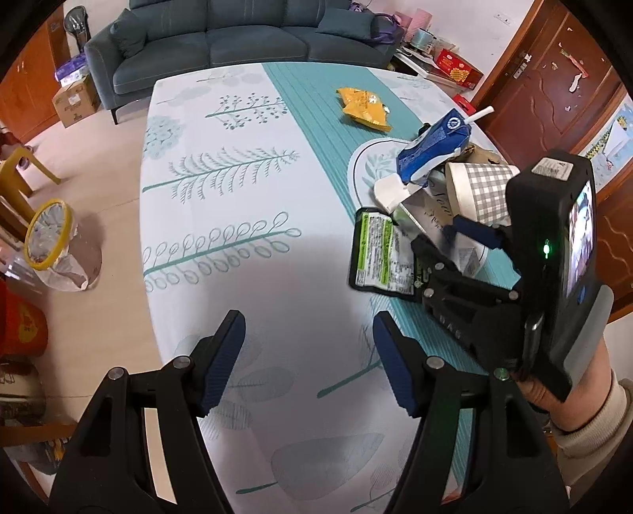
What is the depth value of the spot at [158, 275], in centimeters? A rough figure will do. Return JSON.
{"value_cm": 17}

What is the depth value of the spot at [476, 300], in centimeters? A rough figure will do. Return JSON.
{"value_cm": 15}

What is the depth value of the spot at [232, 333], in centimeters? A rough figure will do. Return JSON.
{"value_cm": 11}

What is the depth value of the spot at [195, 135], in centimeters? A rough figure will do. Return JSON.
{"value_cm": 24}

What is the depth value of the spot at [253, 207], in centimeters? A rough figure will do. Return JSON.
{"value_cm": 21}

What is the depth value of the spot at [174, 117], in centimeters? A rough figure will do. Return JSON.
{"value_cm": 24}

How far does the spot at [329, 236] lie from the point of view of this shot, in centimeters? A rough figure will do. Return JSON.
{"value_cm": 21}

